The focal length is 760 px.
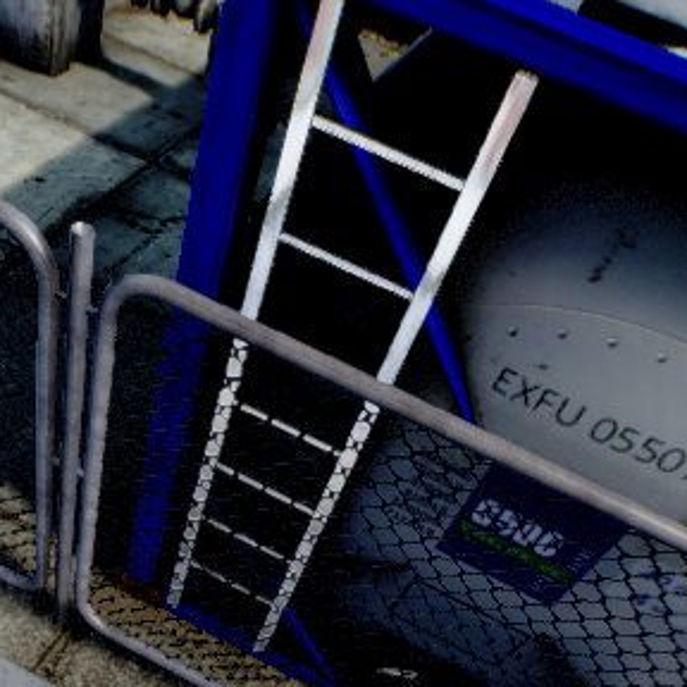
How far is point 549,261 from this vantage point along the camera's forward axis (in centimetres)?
233

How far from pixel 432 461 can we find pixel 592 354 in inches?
24.8

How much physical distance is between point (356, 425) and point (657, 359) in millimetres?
934

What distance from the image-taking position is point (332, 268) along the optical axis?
8.56 ft

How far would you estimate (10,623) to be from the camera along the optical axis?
3398 millimetres

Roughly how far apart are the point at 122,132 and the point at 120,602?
507 cm

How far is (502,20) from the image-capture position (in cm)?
197

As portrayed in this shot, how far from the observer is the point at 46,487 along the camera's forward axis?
9.49 ft

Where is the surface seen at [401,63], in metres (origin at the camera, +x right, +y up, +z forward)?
(0.18, 0.93, 2.94)

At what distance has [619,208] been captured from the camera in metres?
2.25

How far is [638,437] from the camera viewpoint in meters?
2.40

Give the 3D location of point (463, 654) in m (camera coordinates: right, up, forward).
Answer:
(0.52, -1.36, 3.19)

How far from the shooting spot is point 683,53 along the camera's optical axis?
93.7 inches

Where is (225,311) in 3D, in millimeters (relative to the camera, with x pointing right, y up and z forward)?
(-341, 73, 2187)

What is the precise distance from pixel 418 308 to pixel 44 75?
22.4 feet

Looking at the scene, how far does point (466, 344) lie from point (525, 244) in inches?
13.3

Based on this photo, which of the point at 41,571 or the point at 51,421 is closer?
the point at 51,421

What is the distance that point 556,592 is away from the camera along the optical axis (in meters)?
2.77

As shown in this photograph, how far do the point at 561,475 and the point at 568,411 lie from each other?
0.39m
